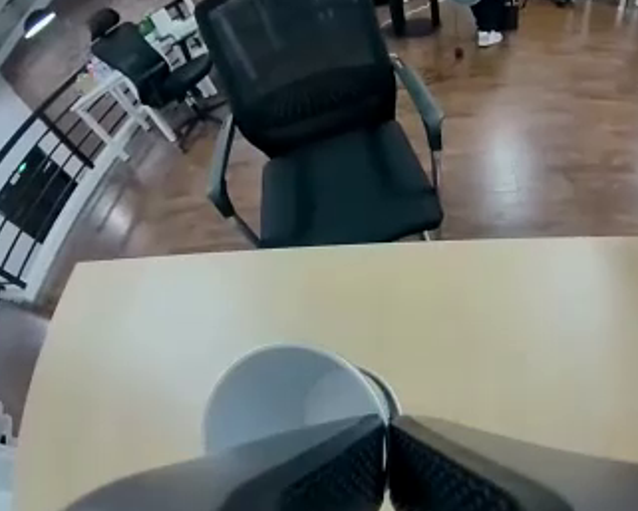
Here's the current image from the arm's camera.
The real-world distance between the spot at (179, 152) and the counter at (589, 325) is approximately two hundred seventy-four centimetres.
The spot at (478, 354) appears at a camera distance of twenty-two centimetres.
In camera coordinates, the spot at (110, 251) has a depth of two hundred one centimetres.
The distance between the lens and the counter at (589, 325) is nineteen centimetres.
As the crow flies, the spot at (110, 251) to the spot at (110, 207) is sixty centimetres.
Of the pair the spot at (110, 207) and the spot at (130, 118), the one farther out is the spot at (130, 118).
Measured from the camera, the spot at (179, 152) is two hundred thirty-seven centimetres away.
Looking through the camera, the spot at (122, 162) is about two hundred eighty-three centimetres away.
